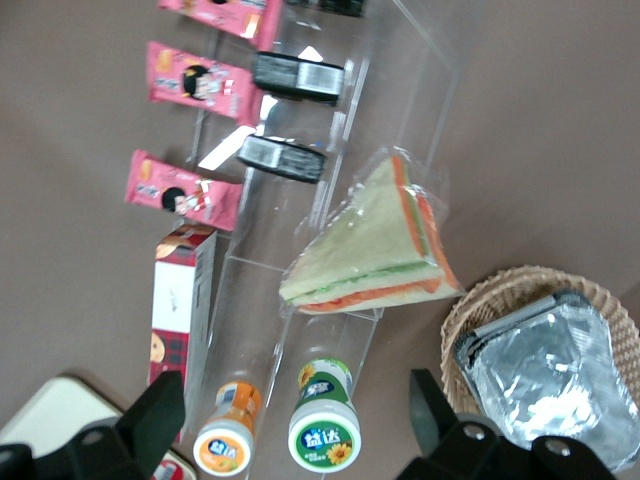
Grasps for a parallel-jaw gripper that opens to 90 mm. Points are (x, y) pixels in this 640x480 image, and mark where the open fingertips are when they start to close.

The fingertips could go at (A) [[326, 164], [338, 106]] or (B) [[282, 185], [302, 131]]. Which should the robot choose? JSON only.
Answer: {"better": "B", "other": "finger_hits_object"}

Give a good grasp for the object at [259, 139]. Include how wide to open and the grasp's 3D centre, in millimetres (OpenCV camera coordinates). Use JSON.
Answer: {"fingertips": [[280, 185], [292, 129]], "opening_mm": 51, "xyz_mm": [-35, -75, 350]}

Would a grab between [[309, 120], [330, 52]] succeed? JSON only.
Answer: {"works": true}

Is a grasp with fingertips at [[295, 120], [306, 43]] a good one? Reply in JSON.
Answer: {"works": true}

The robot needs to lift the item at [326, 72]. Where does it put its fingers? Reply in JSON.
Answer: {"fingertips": [[296, 113], [306, 50]]}

